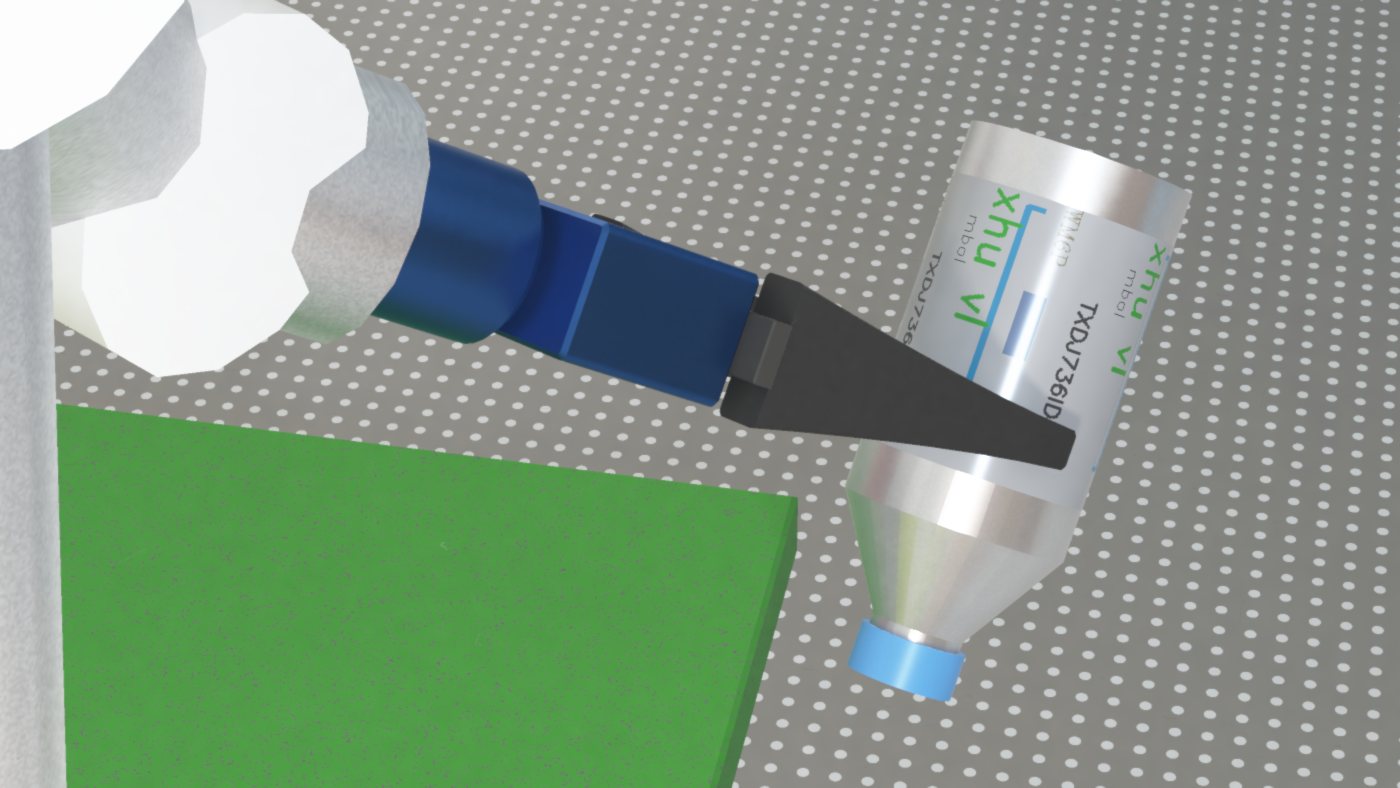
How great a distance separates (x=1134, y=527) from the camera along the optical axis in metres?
2.39

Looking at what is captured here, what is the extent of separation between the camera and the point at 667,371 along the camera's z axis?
29.72 inches

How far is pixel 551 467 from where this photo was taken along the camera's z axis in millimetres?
1194

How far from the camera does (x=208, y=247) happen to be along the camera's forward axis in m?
0.68

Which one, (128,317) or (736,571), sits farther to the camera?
(736,571)

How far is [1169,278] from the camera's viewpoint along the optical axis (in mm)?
2642

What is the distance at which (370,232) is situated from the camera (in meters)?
0.71

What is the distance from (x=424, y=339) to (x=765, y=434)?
30.3 centimetres

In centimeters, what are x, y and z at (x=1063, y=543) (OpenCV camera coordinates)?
(9.8, 4.0, 85.5)

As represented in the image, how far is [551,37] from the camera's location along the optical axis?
116.13 inches

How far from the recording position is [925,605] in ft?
2.79

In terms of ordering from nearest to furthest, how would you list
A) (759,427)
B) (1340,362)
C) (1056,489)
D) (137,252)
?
(137,252) < (759,427) < (1056,489) < (1340,362)

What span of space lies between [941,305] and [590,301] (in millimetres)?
140

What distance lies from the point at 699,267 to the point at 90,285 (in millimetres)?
158

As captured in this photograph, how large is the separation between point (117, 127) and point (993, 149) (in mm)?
306

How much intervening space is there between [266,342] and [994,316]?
179.2 centimetres

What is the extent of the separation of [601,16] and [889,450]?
85.36 inches

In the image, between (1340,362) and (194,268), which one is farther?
(1340,362)

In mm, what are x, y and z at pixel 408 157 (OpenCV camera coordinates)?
(-66, -54, 720)

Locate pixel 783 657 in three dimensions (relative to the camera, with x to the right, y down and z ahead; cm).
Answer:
(6.0, 18.9, 227.4)

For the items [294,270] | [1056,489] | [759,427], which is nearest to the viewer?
[294,270]

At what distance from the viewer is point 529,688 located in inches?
43.23
